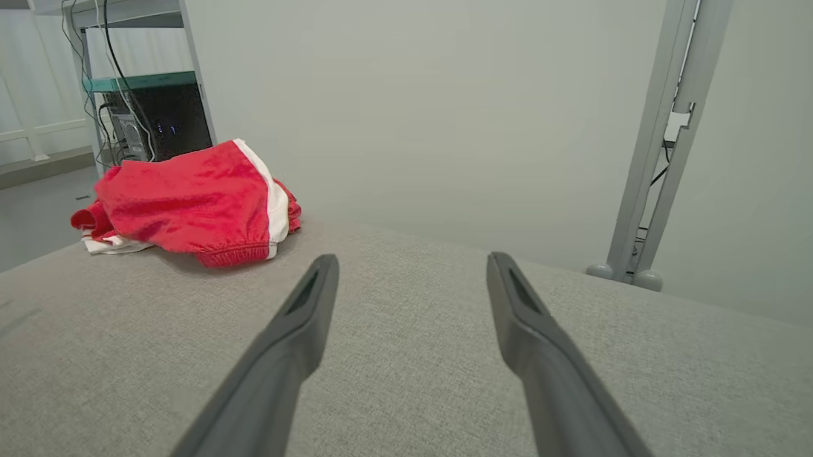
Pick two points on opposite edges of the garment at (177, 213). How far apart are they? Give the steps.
True span ≈ 24.7 cm
Edge pixels: (82, 232), (291, 192)
Apparent span = √((291 − 82)² + (232 − 192)²) = 213 px
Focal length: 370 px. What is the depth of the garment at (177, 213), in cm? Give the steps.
Depth = focal length × true span ÷ apparent span = 370 × 24.7 ÷ 213 = 42.9 cm
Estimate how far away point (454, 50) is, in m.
0.593
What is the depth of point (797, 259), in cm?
46.7
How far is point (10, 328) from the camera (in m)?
0.284
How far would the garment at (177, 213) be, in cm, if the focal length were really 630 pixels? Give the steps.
Depth = focal length × true span ÷ apparent span = 630 × 24.7 ÷ 213 = 73.1 cm
